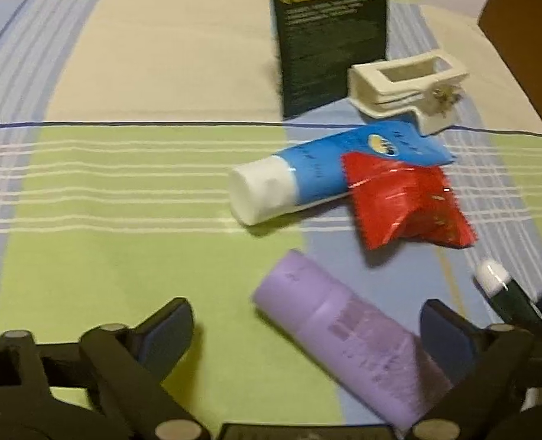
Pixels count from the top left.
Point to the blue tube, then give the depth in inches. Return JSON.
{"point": [318, 171], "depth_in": 8.0}
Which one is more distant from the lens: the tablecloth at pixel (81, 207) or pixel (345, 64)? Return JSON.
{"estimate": "pixel (345, 64)"}
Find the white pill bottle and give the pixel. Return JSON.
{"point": null}
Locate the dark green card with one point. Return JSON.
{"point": [330, 18]}
